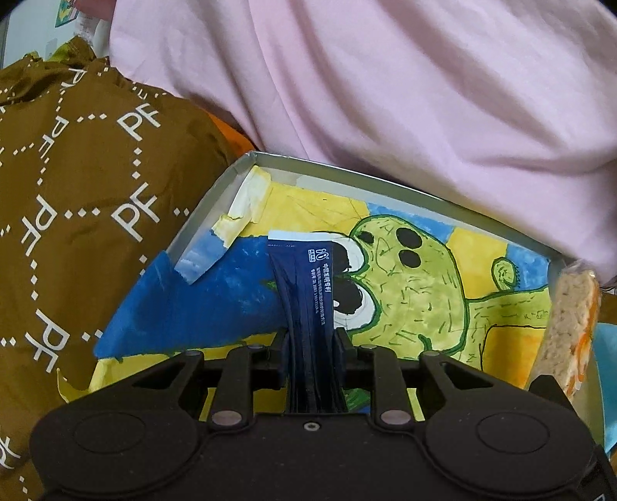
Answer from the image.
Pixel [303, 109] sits 24.0 centimeters from the camera.
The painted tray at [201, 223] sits 19.7 centimeters from the camera.
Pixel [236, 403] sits 6.5 centimeters from the camera.
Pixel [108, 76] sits 17.6 centimeters from the camera.
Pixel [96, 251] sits 13.4 centimeters from the camera.
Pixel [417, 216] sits 25.7 centimeters from the camera.
